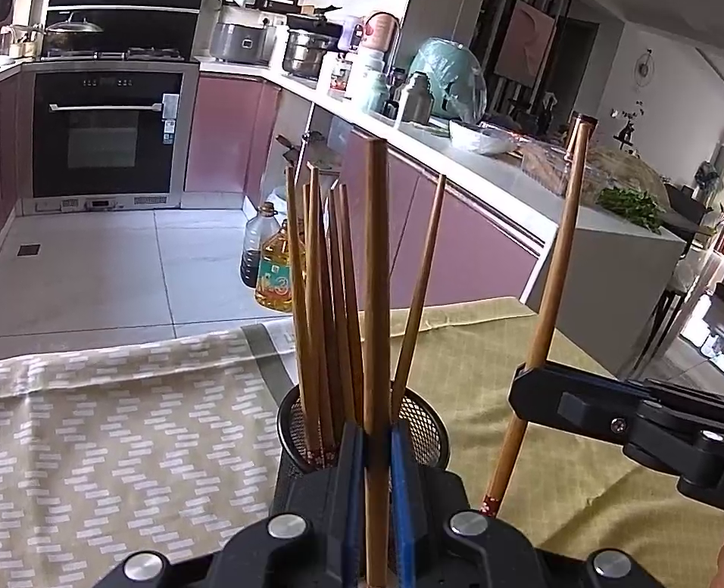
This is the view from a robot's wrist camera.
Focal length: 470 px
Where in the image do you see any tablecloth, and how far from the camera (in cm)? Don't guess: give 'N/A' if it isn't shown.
x=82, y=430, 28.3 centimeters
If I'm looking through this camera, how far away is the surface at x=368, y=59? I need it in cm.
170.6
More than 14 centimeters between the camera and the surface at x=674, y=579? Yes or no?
yes
